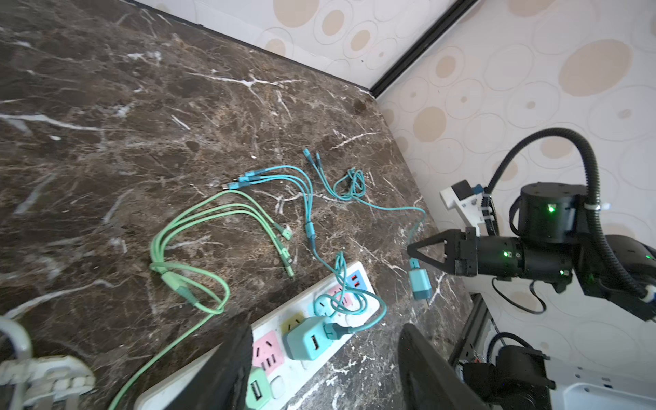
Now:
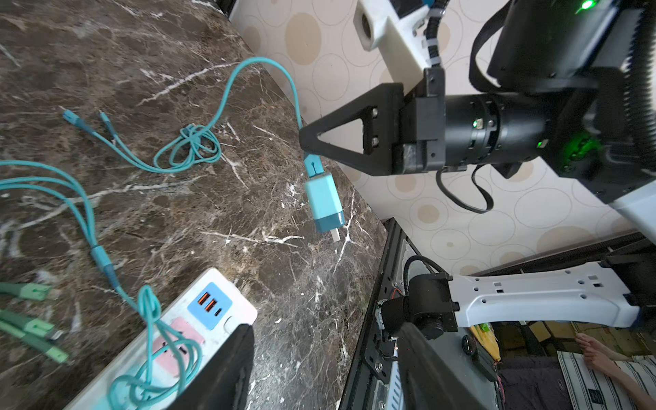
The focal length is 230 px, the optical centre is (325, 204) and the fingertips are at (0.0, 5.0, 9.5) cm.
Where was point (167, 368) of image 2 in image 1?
[349, 301]
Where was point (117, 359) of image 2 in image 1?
[315, 287]
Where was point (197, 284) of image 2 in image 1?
[352, 266]
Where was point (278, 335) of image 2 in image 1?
[382, 335]
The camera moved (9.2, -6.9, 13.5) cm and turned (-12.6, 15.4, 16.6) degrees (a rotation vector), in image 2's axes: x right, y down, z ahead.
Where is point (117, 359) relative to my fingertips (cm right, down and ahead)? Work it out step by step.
Same point in image 1: (315, 287)
Lens distortion: small
With the camera's turn undone = (315, 287) rotated by (12.6, -15.4, -16.6) degrees = (271, 244)
Shift in x = 271 - 117 = 154 px
Pixels from centre = 271 - 325 = -54 px
Depth = (focal length · move right - pixels from centre · move ahead) / shift = (230 · 9.2 - (-54) · 13.5) / 154 = (2116 - (-729)) / 154 = 2845 / 154 = 18.5 cm
Right of the camera ≈ -16.8 cm
Down from the camera ≈ 11.7 cm
From the fingertips = (right, down, depth) - fingertips = (-16.8, 11.7, 18.5) - (0.0, 5.0, 9.5) = (-16.8, 6.7, 9.0) cm
Is that point where the fingertips would close? no
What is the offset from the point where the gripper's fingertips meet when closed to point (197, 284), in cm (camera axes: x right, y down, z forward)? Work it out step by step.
Same point in image 1: (352, 266)
Lens distortion: small
With the camera's turn undone = (352, 266) rotated by (12.6, -15.4, -16.6) degrees = (299, 213)
Shift in x = 299 - 197 = 102 px
Pixels from centre = 299 - 325 = -26 px
Depth = (focal length · move right - pixels from centre · move ahead) / shift = (230 · 9.2 - (-26) · 13.5) / 102 = (2116 - (-351)) / 102 = 2467 / 102 = 24.2 cm
Right of the camera ≈ -13.4 cm
Down from the camera ≈ 7.9 cm
From the fingertips = (right, down, depth) - fingertips = (-13.4, 7.9, 24.2) - (0.0, 5.0, 9.5) = (-13.4, 2.9, 14.7) cm
Is that point where the fingertips would close? no
